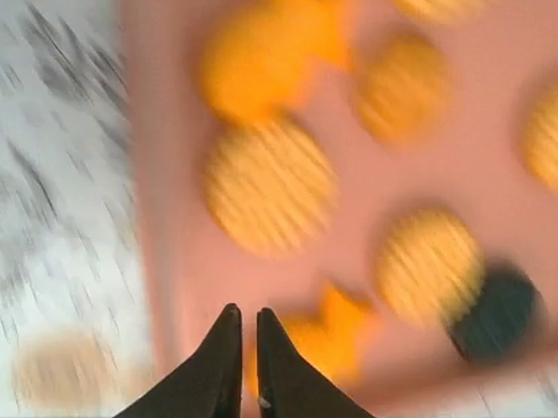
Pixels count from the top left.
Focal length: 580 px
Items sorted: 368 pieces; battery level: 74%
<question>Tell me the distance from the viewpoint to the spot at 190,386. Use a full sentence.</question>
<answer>Along the camera's viewing axis, the spot at 190,386 is 0.090 metres out.</answer>
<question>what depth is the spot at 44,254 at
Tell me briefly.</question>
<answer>The spot at 44,254 sits 0.214 metres from the camera.</answer>
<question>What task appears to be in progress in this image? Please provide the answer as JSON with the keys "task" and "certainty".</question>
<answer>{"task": "picking up or placing small cookie-like items on a tray with a gripper", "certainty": "moderate"}</answer>
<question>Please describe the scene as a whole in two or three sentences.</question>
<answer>A pinkish tray holding orange fish-shaped pieces, round tan and orange pieces and one dark round piece rests on a white surface with grey, marble-like veining. Two dark gripper fingers extend into view from the bottom, and a blurred beige shape is visible at the lower left. The image is noticeably blurred, so fine details are not discernible.</answer>
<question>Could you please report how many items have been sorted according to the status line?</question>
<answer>The status line reports that 368 pieces have been sorted.</answer>
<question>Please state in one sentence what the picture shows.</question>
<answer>The picture shows a blurred view of a pink tray holding round and fish-shaped items, with dark gripper fingers at the lower edge.</answer>
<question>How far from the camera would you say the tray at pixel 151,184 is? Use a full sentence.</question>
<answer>The picture puts the tray at pixel 151,184 at a depth of 0.216 metres.</answer>
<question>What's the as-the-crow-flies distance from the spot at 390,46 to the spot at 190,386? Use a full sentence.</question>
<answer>As the crow flies, the spot at 390,46 to the spot at 190,386 is 0.173 metres.</answer>
